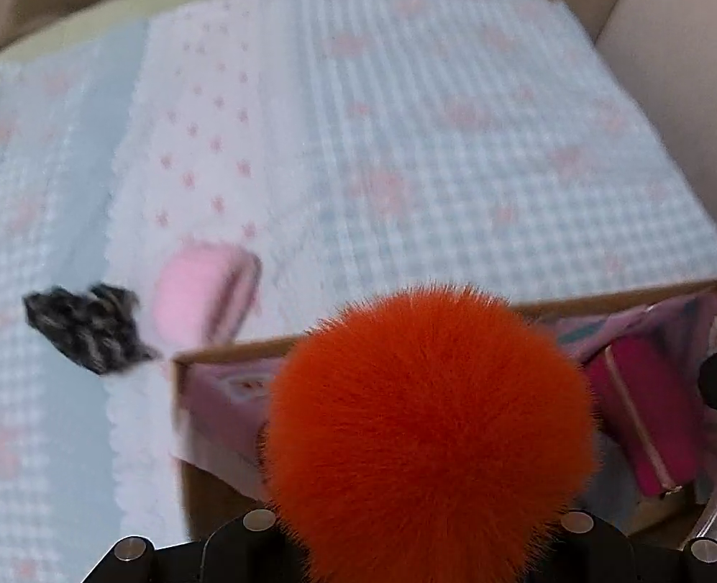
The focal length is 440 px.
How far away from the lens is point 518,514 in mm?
58

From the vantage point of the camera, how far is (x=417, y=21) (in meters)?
0.444

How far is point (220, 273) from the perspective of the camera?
27.0 cm

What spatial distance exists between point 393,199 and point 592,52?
1.247 ft

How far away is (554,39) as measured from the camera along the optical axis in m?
0.447

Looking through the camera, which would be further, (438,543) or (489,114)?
(489,114)

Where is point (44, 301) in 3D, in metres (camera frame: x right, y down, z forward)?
(-0.214, 0.001, 0.246)

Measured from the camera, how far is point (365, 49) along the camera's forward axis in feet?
1.344

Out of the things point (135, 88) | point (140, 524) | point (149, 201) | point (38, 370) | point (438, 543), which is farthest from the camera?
point (135, 88)

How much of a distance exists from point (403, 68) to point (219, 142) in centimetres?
18.7

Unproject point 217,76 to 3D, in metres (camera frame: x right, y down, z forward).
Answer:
(-0.145, -0.214, 0.390)

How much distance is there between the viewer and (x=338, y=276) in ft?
0.920

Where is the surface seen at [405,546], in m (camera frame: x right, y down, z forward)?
(0.006, 0.038, 0.058)

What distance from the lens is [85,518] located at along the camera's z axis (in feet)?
0.685

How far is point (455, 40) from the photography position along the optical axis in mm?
425

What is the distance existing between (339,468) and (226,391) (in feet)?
0.368

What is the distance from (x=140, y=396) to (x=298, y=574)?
219 mm

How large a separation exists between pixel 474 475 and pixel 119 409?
25.2 centimetres

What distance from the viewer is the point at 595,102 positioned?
38.2 cm

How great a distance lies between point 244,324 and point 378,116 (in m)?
0.207

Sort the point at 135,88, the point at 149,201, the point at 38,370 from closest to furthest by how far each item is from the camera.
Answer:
1. the point at 38,370
2. the point at 149,201
3. the point at 135,88

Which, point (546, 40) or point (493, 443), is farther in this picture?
point (546, 40)

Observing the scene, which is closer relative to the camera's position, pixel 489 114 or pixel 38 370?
pixel 38 370
